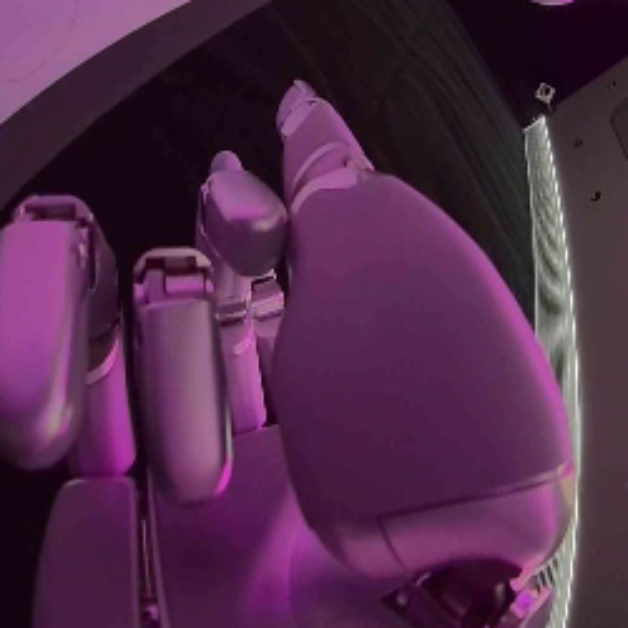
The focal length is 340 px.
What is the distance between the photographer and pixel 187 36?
1.011 ft

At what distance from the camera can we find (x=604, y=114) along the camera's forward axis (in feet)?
5.43

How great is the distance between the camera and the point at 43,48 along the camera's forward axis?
0.14m

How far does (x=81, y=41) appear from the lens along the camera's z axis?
16.4 centimetres

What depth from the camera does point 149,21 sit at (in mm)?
215

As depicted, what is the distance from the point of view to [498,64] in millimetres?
2063

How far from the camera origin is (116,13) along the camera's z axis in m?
0.17

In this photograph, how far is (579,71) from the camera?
1875 mm

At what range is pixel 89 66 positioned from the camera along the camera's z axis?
20.2 cm
